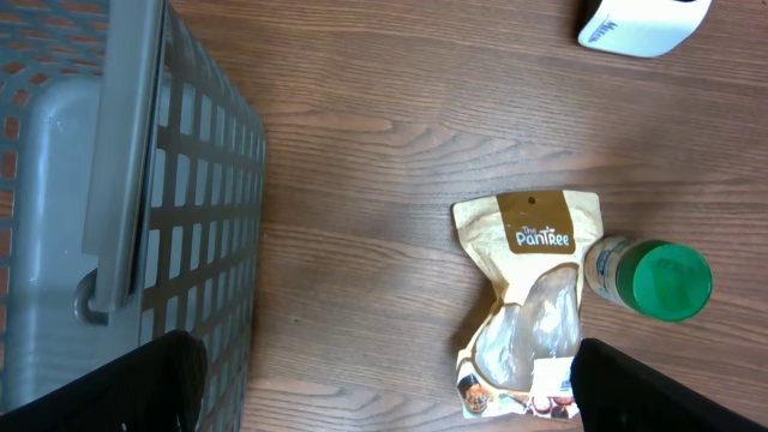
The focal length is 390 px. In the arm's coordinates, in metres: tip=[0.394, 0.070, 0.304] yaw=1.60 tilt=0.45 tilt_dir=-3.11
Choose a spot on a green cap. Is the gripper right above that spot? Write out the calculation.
Green cap: pixel (665, 274)
Going straight down, the gripper lands at: (384, 246)
Offset right in the image ≈ 0.234 m
Offset up in the image ≈ -0.012 m
Image right, in the arm's axes = (cos(yaw), sin(yaw)) = (cos(1.60), sin(1.60)) = (-0.029, 1.000)
Image up, in the arm's axes = (-sin(yaw), cos(yaw)) = (-1.000, -0.029)
Move = offset right · image right + offset up · image up = 0.234 · (-0.029, 1.000) + (-0.012) · (-1.000, -0.029) = (0.005, 0.234) m
Target = tip + move = (0.394, 0.070) + (0.005, 0.234) = (0.399, 0.304) m
Distance to move = √(0.005² + 0.234²) = 0.234 m
Lined up (within 0.02 m)? 0.234 ≥ 0.02, so no
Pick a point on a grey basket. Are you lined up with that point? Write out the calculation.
Grey basket: pixel (135, 151)
Going straight down, the gripper lands at: (384, 246)
Offset right in the image ≈ -0.081 m
Offset up in the image ≈ 0.053 m
Image right, in the arm's axes = (cos(yaw), sin(yaw)) = (cos(1.60), sin(1.60)) = (-0.029, 1.000)
Image up, in the arm's axes = (-sin(yaw), cos(yaw)) = (-1.000, -0.029)
Move = offset right · image right + offset up · image up = -0.081 · (-0.029, 1.000) + 0.053 · (-1.000, -0.029) = (-0.051, -0.083) m
Target = tip + move = (0.394, 0.070) + (-0.051, -0.083) = (0.343, -0.013) m
Distance to move = √((-0.051)² + (-0.083)²) = 0.097 m
Lined up (within 0.02 m)? 0.097 ≥ 0.02, so no
